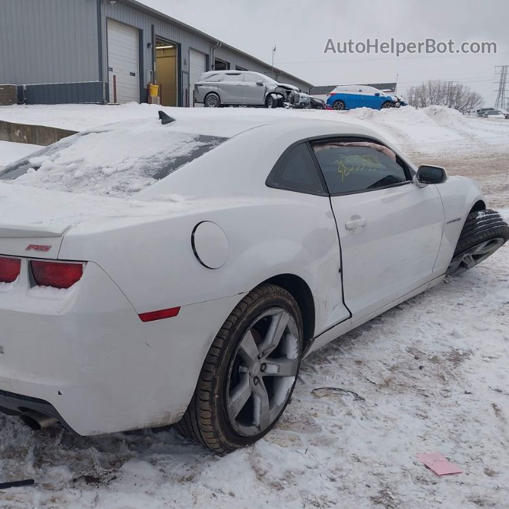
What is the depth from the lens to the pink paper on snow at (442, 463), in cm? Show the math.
Edge pixels: (423, 454), (454, 474)
Actual span parallel to the image plane ~ 16.5 cm
Span in the image = sqrt((454 - 423)**2 + (474 - 454)**2) = 37 px
Focal length ~ 530 px
Depth = focal length * actual span / span in the image = 530 * 16.5 / 37 = 236.4 cm
